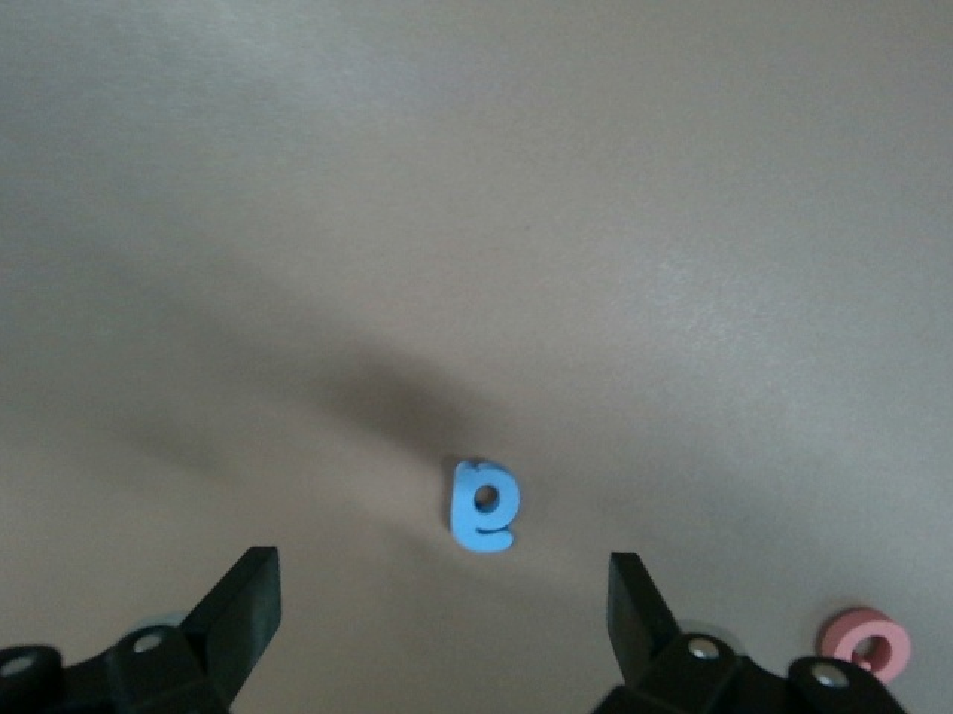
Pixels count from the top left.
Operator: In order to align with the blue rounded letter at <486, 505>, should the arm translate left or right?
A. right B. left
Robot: A.
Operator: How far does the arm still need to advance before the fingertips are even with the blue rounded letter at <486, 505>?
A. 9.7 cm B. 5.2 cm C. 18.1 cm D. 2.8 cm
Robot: B.
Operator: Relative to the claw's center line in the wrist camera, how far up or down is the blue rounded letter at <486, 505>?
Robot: up by 0.5 cm
